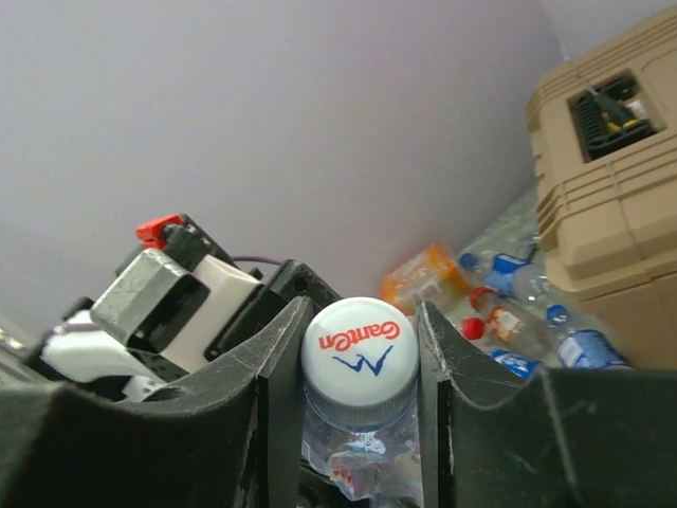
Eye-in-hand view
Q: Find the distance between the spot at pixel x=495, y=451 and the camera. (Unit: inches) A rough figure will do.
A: 2in from the camera.
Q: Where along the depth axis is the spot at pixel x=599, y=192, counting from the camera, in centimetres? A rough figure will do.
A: I'd say 40cm.
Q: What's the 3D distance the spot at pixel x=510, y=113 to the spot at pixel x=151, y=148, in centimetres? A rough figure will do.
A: Approximately 62cm.
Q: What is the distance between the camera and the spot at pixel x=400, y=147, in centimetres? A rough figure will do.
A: About 80cm from the camera.
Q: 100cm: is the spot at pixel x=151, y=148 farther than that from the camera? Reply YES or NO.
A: NO
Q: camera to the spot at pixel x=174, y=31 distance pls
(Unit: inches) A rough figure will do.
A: 26in from the camera.
